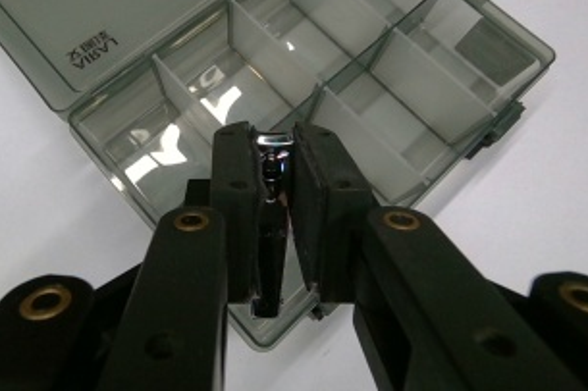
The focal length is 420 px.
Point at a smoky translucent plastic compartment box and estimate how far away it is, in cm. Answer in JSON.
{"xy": [342, 39], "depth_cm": 23.6}
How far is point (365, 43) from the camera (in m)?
0.223
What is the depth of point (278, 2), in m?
0.248
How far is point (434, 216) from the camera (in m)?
0.214
